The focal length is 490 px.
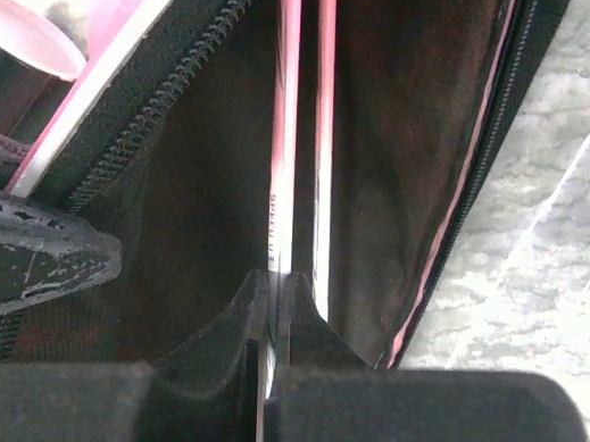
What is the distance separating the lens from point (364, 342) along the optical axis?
0.776ft

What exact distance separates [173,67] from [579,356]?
8.86 inches

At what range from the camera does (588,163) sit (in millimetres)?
212

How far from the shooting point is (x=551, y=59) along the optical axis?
0.689ft

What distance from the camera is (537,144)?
216 mm

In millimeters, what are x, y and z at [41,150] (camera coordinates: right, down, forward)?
(-40, -11, 78)

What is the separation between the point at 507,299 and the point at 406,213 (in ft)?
0.20

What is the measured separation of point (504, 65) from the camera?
209 millimetres

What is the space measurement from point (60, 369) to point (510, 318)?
23.1 centimetres

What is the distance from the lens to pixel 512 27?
0.666 ft

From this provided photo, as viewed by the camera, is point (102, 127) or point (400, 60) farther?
point (400, 60)

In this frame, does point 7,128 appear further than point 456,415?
Yes

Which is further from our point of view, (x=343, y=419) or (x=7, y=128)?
(x=7, y=128)

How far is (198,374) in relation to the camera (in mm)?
74

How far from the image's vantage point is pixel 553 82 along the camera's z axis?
211mm

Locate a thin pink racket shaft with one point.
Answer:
(287,122)

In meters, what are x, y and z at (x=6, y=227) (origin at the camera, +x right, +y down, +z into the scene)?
(-0.045, 0.001, 0.076)

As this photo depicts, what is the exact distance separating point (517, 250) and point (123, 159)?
19.2 cm
